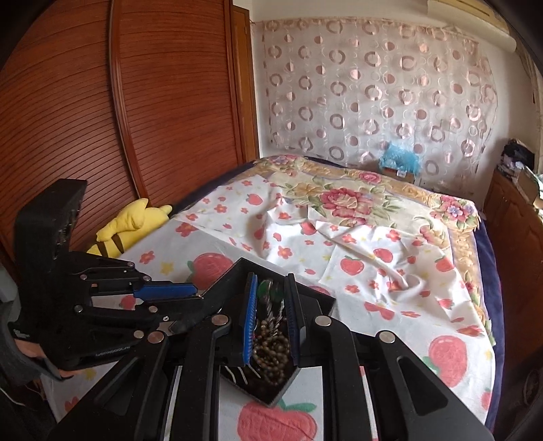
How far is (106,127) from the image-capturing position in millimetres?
576

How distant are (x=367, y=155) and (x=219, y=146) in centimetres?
136.2

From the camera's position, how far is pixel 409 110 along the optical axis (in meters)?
1.278

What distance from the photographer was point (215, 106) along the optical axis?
999 mm

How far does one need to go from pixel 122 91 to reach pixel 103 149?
0.831ft

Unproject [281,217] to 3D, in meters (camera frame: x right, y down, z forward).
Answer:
(0.047, -0.048, 0.877)

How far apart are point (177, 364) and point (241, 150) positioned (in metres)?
1.376

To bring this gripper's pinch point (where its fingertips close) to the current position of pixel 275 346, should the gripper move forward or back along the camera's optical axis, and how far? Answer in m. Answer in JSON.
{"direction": "forward", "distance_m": 0.066}

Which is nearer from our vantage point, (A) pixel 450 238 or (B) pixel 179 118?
(A) pixel 450 238

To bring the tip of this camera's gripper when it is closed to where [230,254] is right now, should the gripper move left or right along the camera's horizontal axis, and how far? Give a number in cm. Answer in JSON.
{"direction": "left", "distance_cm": 6.8}

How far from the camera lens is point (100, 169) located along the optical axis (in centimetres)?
62.0

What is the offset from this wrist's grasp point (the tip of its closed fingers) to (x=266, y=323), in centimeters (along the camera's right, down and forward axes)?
(-0.6, 7.4, 9.7)

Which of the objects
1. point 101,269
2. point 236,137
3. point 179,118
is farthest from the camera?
point 236,137

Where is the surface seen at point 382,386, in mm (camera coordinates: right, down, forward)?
(38, 53, 47)

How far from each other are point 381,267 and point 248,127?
195.1cm

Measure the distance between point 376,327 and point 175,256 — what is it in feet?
1.118

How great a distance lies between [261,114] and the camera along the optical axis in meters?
2.047

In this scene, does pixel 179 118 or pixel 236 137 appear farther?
pixel 236 137

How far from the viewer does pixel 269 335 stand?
0.208 meters

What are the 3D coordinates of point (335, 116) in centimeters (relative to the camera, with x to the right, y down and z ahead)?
(60.1, -103.6, 167.5)

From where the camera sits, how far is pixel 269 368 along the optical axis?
173 mm

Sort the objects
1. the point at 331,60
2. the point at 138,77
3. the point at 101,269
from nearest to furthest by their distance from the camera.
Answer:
the point at 101,269
the point at 138,77
the point at 331,60

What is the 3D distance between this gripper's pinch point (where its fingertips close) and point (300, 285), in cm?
9.8

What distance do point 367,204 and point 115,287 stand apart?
3.406ft

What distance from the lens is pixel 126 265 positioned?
6.43 inches

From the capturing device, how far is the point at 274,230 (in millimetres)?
750

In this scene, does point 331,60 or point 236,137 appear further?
point 331,60
